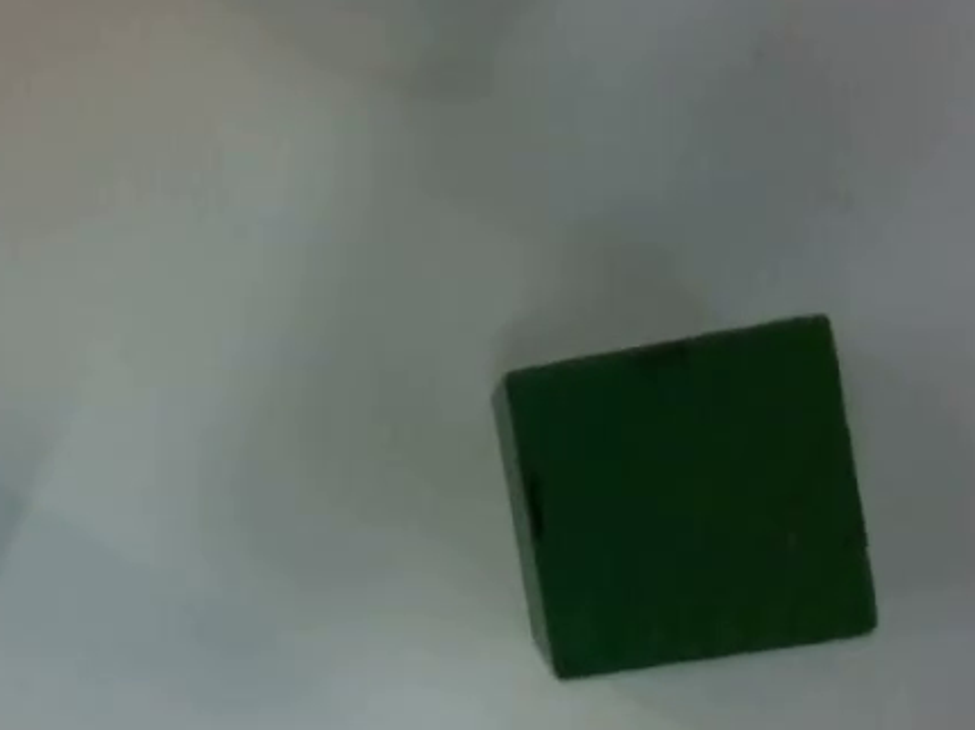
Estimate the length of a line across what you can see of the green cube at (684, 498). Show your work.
True span: about 4.8 cm
Edges: (658, 343), (712, 658)
Span in pixels = sqrt((712 - 658)^2 + (658 - 343)^2) = 320 px
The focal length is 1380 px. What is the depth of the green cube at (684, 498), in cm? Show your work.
Distance from the camera = focal length * true span / span in pixels = 1380 * 4.8 / 320 = 20.7 cm
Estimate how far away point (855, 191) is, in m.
0.247
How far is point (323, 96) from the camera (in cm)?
25.5
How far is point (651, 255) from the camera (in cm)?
25.1
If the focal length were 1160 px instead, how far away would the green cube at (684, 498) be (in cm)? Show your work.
Distance from the camera = focal length * true span / span in pixels = 1160 * 4.8 / 320 = 17.4 cm
